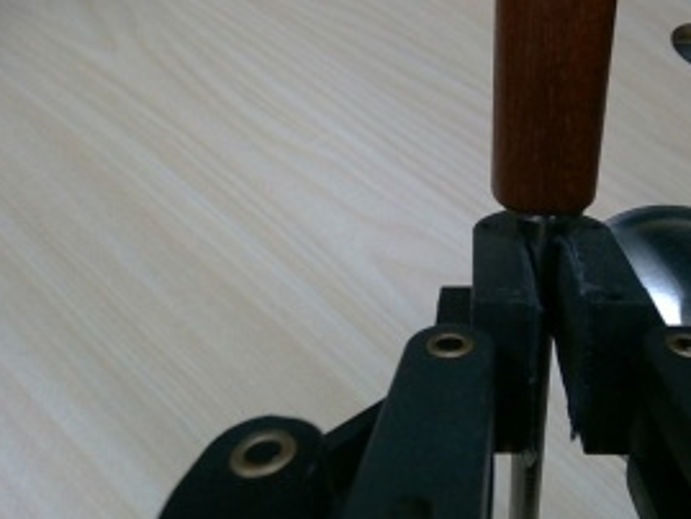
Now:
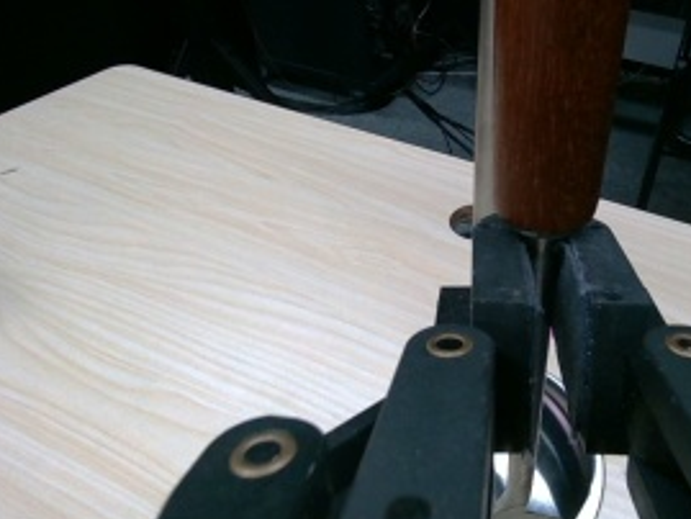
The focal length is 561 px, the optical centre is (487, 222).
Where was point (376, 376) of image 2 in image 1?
hidden
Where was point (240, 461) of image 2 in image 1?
on the gripper
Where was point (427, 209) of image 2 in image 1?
[646, 17]
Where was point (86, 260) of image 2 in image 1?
out of view
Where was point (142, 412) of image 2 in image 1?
[296, 174]
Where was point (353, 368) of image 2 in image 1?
hidden
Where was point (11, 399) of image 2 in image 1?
[146, 117]
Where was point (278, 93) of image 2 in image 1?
out of view
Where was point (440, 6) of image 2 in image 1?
out of view
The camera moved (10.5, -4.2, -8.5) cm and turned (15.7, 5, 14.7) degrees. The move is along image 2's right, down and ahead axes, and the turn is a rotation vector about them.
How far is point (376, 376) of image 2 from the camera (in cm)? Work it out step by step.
In image 1: hidden, so can't triangulate
Estimated depth ≈ 38.3 cm
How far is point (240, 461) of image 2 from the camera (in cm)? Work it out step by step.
In image 1: it moves with the camera, so can't triangulate
Estimated depth ≈ 5.6 cm
